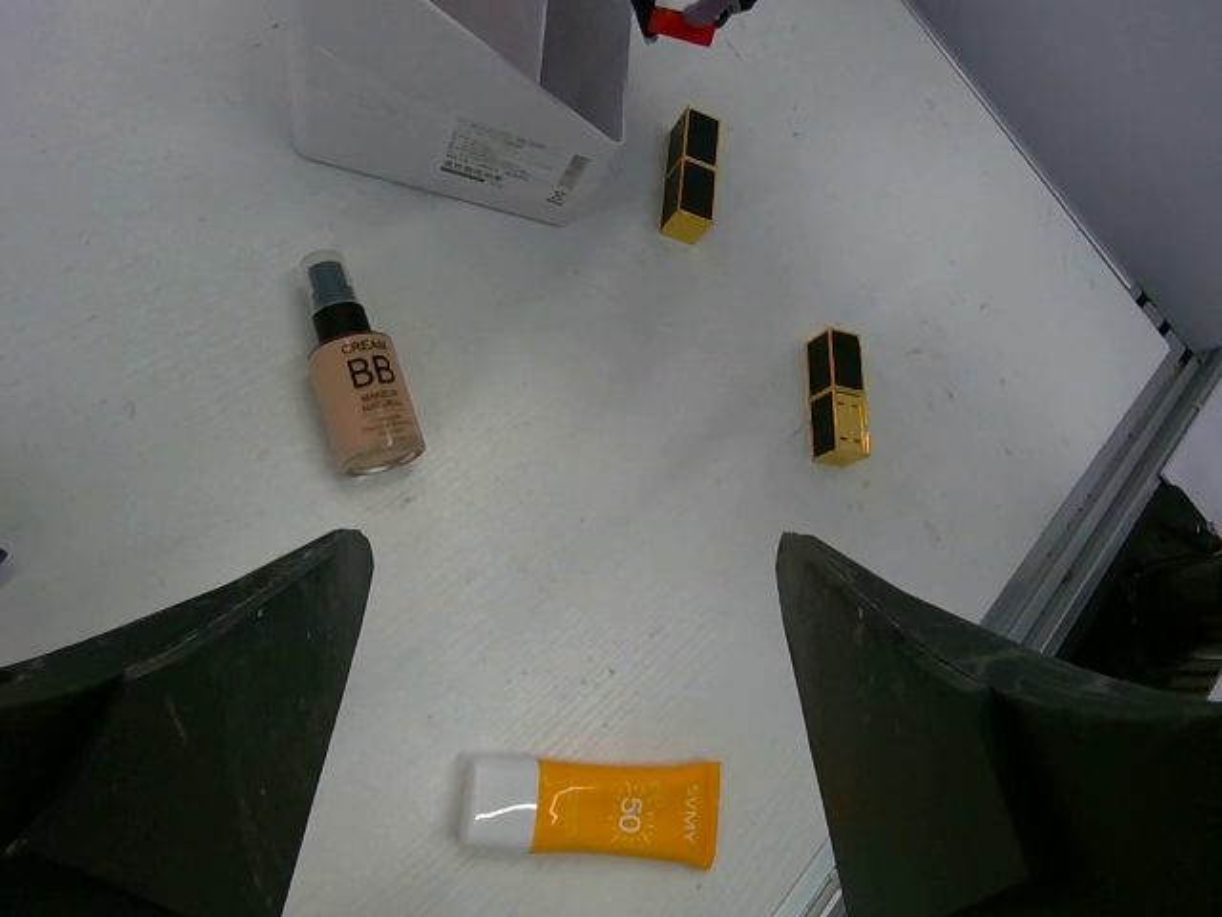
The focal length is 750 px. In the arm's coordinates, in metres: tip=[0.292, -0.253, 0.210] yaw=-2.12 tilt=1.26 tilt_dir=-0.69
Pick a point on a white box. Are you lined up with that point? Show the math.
White box: at (485, 104)
Spot straight below the gripper: (415, 648)
Error right in the picture ≈ -0.003 m
Error up in the picture ≈ 0.214 m
Picture right, in the arm's axes = (cos(yaw), sin(yaw)) = (cos(-2.12), sin(-2.12)) = (-0.522, -0.853)
Picture up, in the arm's axes = (-sin(yaw), cos(yaw)) = (0.853, -0.522)
Move = error right * picture right + error up * picture up = -0.003 * (-0.522, -0.853) + 0.214 * (0.853, -0.522) = (0.184, -0.109) m
Goal = tip + move = (0.292, -0.253) + (0.184, -0.109) = (0.476, -0.362) m
Length of the move = sqrt(0.184^2 + (-0.109)^2) = 0.214 m
Lined up (within 0.02 m)? 0.214 >= 0.02, so no
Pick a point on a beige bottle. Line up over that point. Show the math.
Beige bottle: at (371, 421)
Spot straight below the gripper: (415, 648)
Error right in the picture ≈ -0.030 m
Error up in the picture ≈ 0.084 m
Picture right, in the arm's axes = (cos(yaw), sin(yaw)) = (cos(-2.12), sin(-2.12)) = (-0.522, -0.853)
Picture up, in the arm's axes = (-sin(yaw), cos(yaw)) = (0.853, -0.522)
Move = error right * picture right + error up * picture up = -0.030 * (-0.522, -0.853) + 0.084 * (0.853, -0.522) = (0.087, -0.018) m
Goal = tip + move = (0.292, -0.253) + (0.087, -0.018) = (0.379, -0.271) m
Length of the move = sqrt(0.087^2 + (-0.018)^2) = 0.089 m
Lined up before the move (within 0.02 m)? 0.089 >= 0.02, so no
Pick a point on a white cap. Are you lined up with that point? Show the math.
White cap: at (503, 782)
Spot straight below the gripper: (415, 648)
Error right in the picture ≈ 0.037 m
Error up in the picture ≈ -0.053 m
Picture right, in the arm's axes = (cos(yaw), sin(yaw)) = (cos(-2.12), sin(-2.12)) = (-0.522, -0.853)
Picture up, in the arm's axes = (-sin(yaw), cos(yaw)) = (0.853, -0.522)
Move = error right * picture right + error up * picture up = 0.037 * (-0.522, -0.853) + (-0.053) * (0.853, -0.522) = (-0.065, -0.004) m
Goal = tip + move = (0.292, -0.253) + (-0.065, -0.004) = (0.227, -0.257) m
Length of the move = sqrt((-0.065)^2 + (-0.004)^2) = 0.065 m
Lined up (within 0.02 m)? 0.065 >= 0.02, so no
